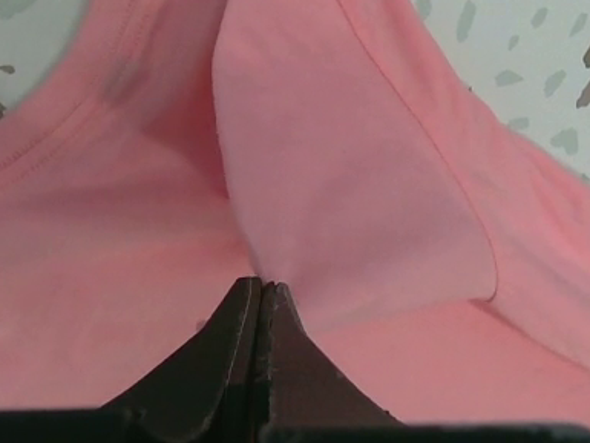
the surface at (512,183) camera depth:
0.31 m
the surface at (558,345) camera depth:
0.35 m
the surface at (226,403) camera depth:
0.08 m
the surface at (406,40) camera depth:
0.26 m
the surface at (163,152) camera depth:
0.25 m
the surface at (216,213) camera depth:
0.26 m
